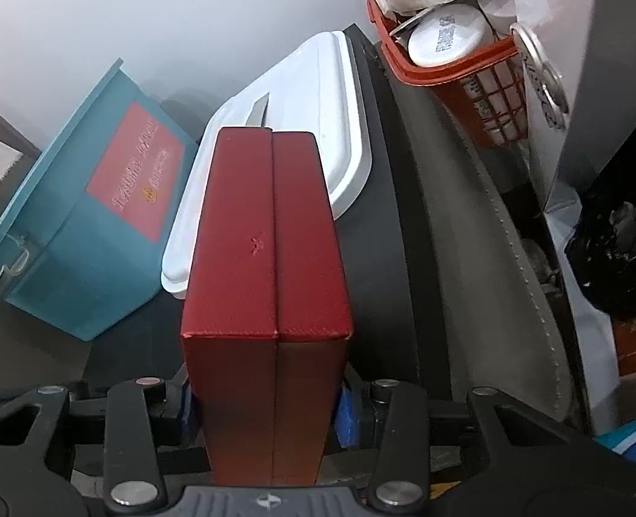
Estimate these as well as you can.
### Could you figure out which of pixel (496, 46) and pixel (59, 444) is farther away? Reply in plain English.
Pixel (496, 46) lies farther out.

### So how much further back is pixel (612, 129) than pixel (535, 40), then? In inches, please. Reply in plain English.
About 0.8 inches further away.

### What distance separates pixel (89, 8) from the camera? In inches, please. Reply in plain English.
The camera is 17.8 inches from pixel (89, 8).

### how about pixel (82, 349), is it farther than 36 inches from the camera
Nope.

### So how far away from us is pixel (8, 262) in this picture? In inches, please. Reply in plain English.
About 12.4 inches from the camera.

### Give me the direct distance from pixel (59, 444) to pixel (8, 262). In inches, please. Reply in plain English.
That's roughly 12.9 inches.

